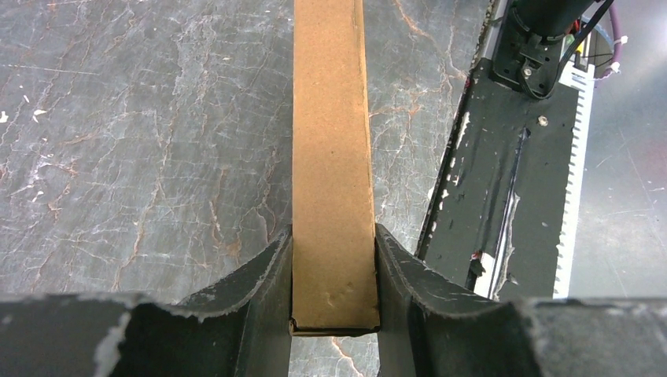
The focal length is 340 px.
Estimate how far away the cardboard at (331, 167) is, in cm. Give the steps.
Actual size ≈ 3.1 cm
Opposite edges: (292, 167), (370, 167)
Size in pixels = 370 - 292 = 78 px
Distance from the camera = focal length * actual size / size in pixels = 340 * 3.1 / 78 = 13.5 cm
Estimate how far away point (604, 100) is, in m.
0.37
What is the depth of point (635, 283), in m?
0.30
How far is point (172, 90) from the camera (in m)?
0.30
